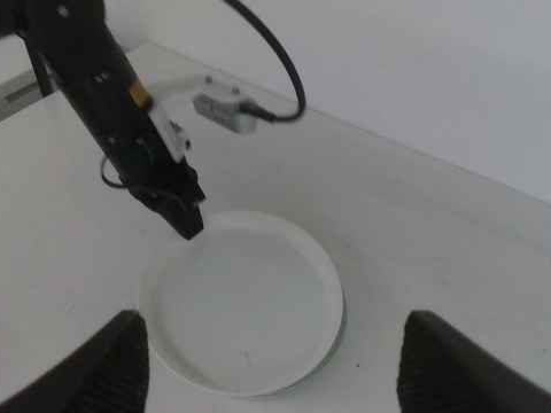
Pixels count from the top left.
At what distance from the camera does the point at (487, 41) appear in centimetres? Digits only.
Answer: 60.0
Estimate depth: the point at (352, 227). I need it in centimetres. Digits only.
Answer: 62.1
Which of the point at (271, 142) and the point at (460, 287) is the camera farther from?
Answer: point at (271, 142)
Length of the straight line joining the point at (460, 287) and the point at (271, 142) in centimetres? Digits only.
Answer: 31.4
